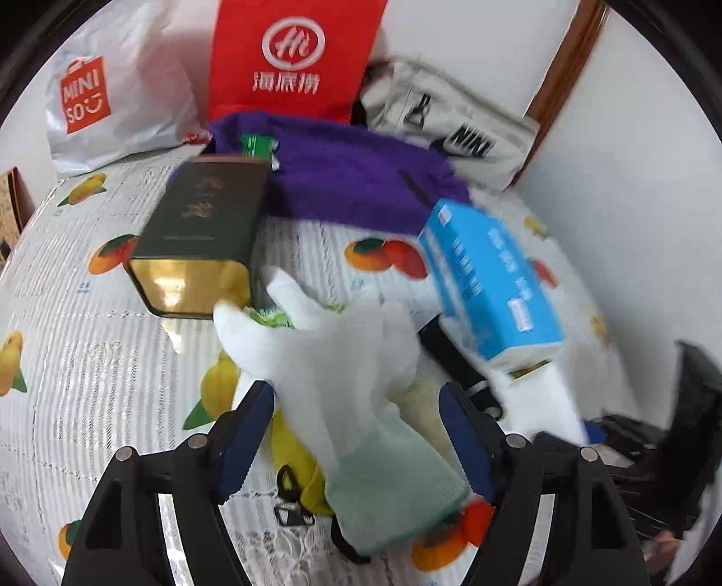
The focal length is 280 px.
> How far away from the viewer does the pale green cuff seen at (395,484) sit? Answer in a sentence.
The estimated depth of the pale green cuff seen at (395,484) from the camera is 115 millimeters.
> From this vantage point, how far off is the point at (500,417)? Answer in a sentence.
The camera sees the point at (500,417) at a depth of 174 millimeters.
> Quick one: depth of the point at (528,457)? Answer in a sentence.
The distance between the lens and the point at (528,457) is 60 millimeters.
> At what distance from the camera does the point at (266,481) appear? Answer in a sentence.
The range from the camera to the point at (266,481) is 129 millimeters.
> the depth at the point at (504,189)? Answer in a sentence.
The scene depth at the point at (504,189) is 479 millimeters.
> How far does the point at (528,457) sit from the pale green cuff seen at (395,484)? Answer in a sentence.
A straight line from the pale green cuff seen at (395,484) to the point at (528,457) would be 75 millimeters long.
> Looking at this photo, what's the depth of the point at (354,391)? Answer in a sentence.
Looking through the camera, the point at (354,391) is about 129 millimeters away.
